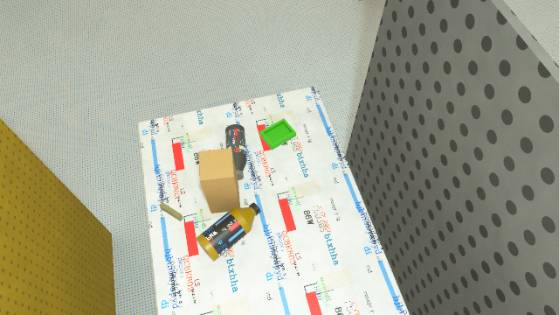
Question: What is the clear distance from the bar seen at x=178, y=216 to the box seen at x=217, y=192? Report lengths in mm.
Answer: 70 mm

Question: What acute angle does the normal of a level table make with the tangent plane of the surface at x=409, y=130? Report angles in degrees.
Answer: 0 degrees

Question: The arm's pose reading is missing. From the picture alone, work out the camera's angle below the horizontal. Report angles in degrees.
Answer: 59 degrees

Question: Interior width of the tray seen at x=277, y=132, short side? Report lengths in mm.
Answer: 45 mm

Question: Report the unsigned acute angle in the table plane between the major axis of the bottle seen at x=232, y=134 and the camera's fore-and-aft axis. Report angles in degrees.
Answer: 6 degrees

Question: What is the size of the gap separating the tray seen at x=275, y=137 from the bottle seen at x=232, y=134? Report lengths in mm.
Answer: 42 mm

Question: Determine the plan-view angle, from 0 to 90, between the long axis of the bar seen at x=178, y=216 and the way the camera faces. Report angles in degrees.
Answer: 58 degrees

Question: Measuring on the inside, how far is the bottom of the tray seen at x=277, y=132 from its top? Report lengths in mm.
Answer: 11 mm

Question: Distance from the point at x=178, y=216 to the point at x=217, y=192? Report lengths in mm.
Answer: 139 mm

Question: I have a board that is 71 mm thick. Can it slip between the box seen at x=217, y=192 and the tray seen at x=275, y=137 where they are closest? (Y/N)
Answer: Y

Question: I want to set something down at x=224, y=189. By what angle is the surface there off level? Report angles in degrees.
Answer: 90 degrees

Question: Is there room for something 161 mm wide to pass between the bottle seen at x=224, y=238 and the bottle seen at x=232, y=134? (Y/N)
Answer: N

